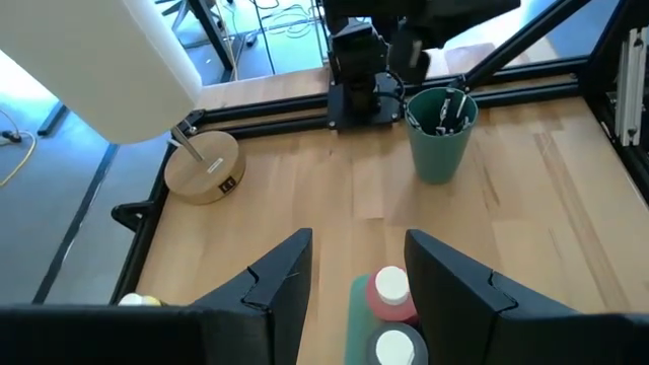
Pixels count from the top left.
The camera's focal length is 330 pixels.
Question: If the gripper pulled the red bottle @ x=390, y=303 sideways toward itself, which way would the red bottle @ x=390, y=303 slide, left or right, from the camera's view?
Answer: left

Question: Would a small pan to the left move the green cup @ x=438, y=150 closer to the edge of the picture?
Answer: yes

